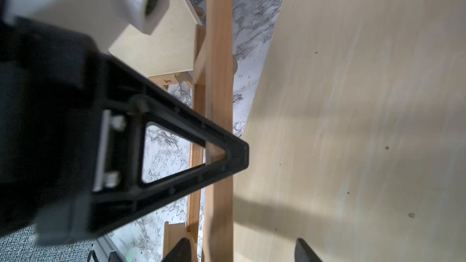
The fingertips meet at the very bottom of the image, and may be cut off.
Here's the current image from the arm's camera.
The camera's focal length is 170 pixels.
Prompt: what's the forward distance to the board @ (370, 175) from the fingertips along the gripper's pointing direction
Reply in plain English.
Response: About 85 mm along the axis.

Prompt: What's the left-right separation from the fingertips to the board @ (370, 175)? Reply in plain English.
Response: From here, 128 mm right.

